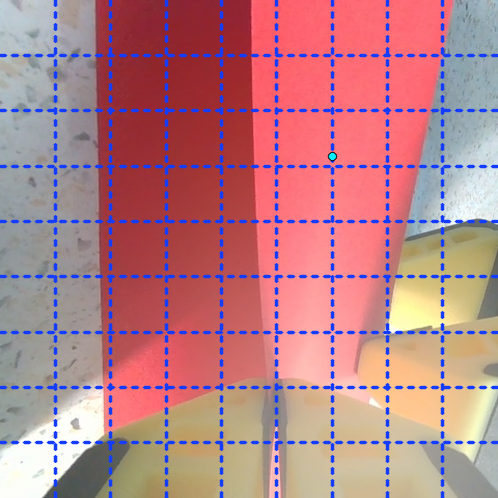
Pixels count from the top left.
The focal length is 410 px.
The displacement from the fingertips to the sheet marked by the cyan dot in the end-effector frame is 0 inches to the right, 2 inches up and 1 inch forward.
